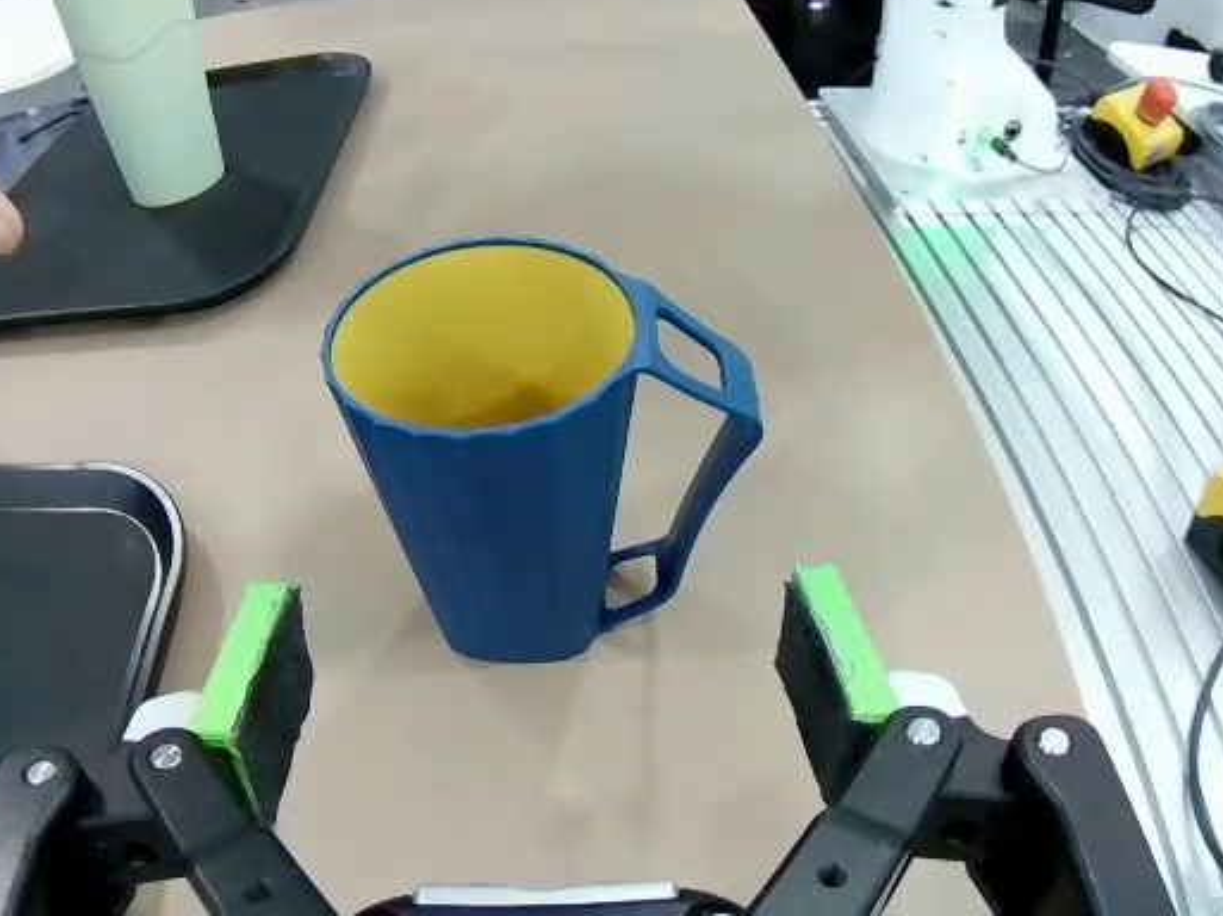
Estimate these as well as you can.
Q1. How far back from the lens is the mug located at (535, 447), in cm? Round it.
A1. ~19 cm.

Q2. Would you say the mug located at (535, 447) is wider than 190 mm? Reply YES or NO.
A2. NO.

